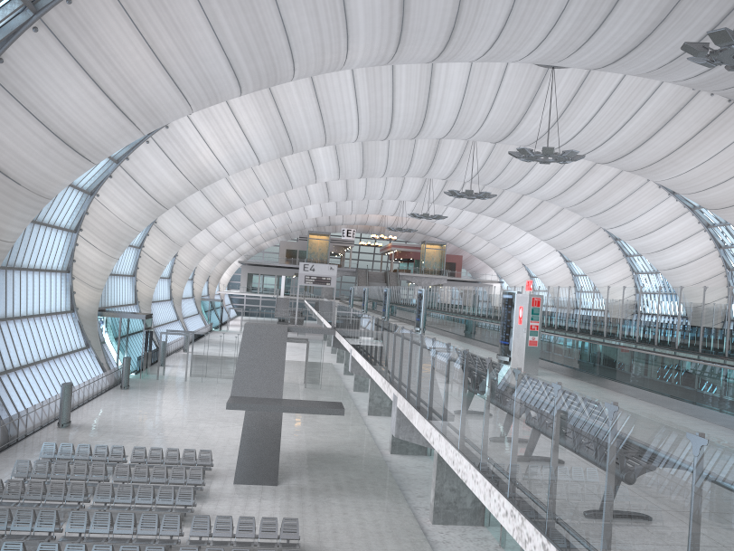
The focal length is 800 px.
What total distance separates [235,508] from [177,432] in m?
11.7

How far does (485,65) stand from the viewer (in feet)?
140

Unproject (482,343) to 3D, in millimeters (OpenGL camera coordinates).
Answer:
(3864, -2272, -26673)

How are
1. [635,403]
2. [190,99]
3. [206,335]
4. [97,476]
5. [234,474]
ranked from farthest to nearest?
[206,335] → [190,99] → [234,474] → [97,476] → [635,403]

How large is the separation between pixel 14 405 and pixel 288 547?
19171 mm

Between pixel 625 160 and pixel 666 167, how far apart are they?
100 inches

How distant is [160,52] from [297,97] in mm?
17219

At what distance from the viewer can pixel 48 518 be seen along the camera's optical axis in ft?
63.6

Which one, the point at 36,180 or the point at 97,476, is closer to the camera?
the point at 97,476

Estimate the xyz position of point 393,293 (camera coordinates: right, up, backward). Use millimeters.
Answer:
(2130, -1441, -63542)

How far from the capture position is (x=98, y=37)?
25.3 m

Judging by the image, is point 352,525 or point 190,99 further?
point 190,99

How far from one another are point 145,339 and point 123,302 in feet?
32.7

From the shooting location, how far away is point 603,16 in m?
29.1

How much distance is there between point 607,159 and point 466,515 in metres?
34.2

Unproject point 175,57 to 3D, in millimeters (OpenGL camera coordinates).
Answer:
(-6335, 7230, -27078)

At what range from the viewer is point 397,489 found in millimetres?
26970

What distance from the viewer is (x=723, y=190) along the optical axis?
4993 cm

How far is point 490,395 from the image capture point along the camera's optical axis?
285 inches

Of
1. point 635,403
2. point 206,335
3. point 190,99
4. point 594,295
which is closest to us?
point 635,403

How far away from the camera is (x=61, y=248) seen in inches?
1685

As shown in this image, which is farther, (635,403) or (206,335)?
(206,335)

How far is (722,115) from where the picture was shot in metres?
44.4
